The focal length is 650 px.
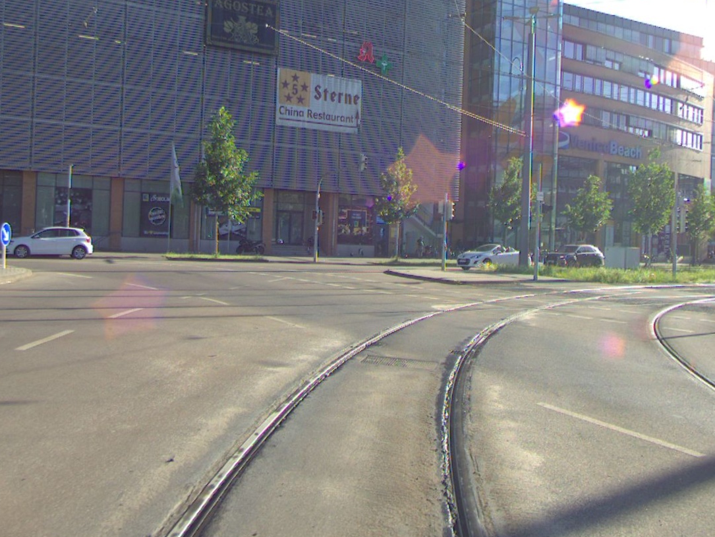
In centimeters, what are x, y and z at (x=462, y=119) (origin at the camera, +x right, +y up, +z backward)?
(987, 1362, -6165)

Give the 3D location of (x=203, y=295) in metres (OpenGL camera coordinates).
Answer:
(-3.09, -0.51, -12.94)

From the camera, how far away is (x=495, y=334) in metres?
9.86

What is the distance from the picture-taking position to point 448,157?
53.9 metres

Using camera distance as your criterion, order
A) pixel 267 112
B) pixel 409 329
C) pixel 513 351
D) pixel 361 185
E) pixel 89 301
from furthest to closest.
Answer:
pixel 361 185
pixel 267 112
pixel 89 301
pixel 409 329
pixel 513 351

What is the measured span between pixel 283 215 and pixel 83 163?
1549cm

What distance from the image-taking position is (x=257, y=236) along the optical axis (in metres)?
46.8

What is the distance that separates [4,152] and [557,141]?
51.5 meters

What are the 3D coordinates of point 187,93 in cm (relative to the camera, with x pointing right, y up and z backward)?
(-1162, 1145, -4299)

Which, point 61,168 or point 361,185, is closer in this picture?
point 61,168

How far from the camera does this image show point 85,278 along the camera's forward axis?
1518 centimetres

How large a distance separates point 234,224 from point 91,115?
469 inches

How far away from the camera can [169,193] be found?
4114cm

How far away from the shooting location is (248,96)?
45007mm

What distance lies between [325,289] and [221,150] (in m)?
21.1

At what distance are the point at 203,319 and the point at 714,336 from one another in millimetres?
8457

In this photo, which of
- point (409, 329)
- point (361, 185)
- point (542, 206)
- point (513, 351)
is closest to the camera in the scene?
point (513, 351)

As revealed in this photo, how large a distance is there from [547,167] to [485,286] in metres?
44.4

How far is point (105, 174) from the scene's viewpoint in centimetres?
4132

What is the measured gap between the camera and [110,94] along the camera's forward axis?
4057cm

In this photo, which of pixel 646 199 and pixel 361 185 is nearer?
pixel 646 199

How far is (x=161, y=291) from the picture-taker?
12900 millimetres

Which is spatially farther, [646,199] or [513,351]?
[646,199]
